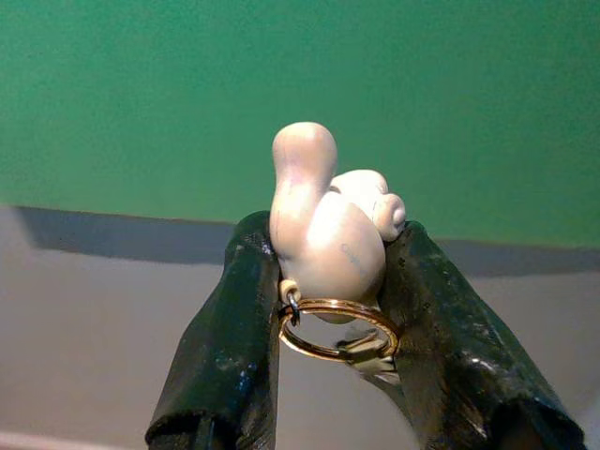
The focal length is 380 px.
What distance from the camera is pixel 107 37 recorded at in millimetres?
257

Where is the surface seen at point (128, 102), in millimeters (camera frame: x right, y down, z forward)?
(-127, -88, 281)

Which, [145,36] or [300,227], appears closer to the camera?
[300,227]

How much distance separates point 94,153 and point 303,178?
291mm

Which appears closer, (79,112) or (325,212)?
(325,212)

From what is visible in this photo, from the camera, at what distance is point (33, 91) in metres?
0.288

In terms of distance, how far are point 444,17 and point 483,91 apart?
54 millimetres

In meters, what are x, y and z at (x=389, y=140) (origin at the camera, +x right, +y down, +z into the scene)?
(0.065, -0.058, 0.273)

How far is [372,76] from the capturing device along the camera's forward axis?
250 millimetres

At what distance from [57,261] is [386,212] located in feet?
1.425

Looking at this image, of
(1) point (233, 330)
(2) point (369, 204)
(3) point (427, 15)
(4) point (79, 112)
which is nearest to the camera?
(1) point (233, 330)

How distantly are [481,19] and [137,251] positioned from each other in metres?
0.353

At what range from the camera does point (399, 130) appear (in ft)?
0.881

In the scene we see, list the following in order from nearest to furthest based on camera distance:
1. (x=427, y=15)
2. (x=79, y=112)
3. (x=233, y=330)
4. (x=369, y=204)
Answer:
(x=233, y=330) → (x=369, y=204) → (x=427, y=15) → (x=79, y=112)

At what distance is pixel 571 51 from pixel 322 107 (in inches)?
6.14

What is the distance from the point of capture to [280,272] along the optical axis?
81 mm

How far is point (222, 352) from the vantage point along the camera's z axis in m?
0.059

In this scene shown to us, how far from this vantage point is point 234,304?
0.215ft

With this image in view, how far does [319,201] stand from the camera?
0.081 meters

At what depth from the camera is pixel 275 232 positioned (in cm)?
7.9

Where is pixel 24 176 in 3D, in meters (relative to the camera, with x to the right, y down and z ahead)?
(-0.245, -0.039, 0.337)

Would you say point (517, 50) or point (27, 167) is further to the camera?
point (27, 167)

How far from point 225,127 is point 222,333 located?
0.791 ft
